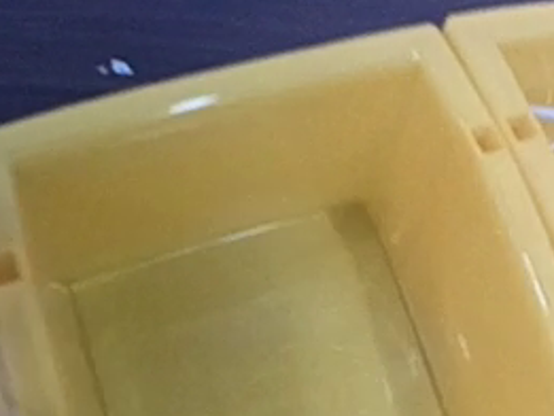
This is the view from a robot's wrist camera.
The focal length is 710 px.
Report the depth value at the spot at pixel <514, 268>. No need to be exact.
Somewhere near 16 cm.
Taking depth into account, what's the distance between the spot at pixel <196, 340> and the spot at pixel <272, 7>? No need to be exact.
That's roughly 14 cm.
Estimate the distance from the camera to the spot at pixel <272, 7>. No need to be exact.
Its depth is about 28 cm.
